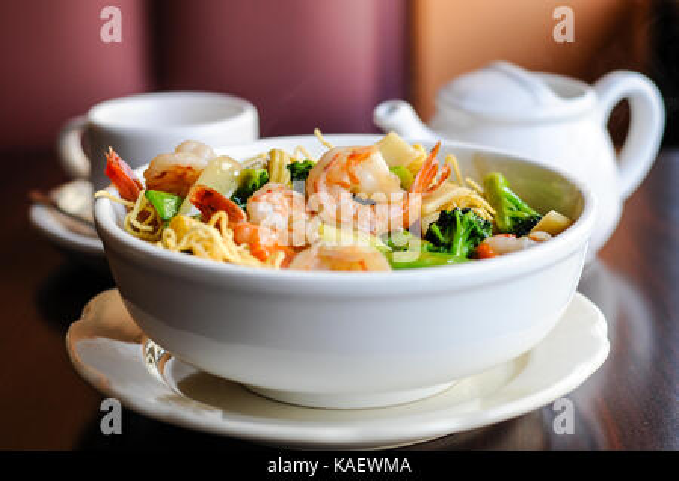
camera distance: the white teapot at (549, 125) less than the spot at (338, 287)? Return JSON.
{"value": false}
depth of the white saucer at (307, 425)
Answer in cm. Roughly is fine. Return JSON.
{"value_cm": 44}
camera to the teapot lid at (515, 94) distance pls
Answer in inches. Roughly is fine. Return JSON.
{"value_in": 26}
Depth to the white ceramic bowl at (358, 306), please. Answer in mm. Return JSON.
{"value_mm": 438}
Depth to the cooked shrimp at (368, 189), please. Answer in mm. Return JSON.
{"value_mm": 512}
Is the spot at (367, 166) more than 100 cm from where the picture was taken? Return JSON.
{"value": false}
